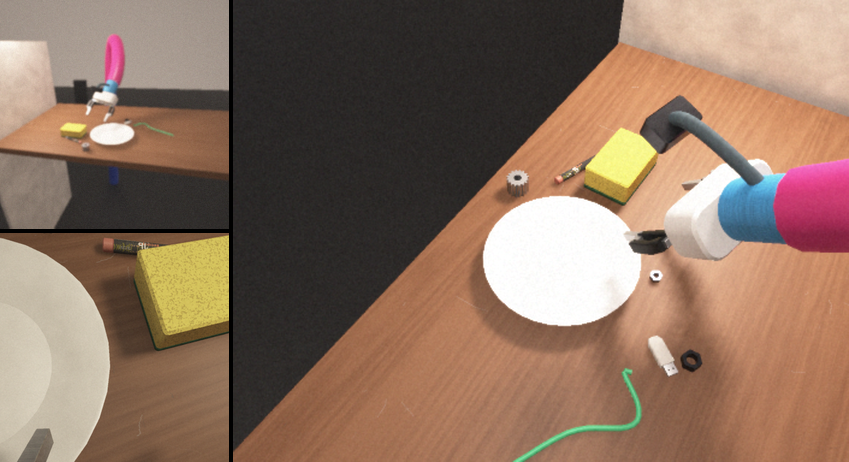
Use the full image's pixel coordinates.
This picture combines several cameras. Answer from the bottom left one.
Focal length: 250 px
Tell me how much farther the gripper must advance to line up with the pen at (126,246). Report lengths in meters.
approximately 0.132 meters

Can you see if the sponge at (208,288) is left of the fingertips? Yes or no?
no

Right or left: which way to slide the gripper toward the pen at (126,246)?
left

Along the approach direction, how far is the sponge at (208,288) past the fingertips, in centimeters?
approximately 7.9 centimeters

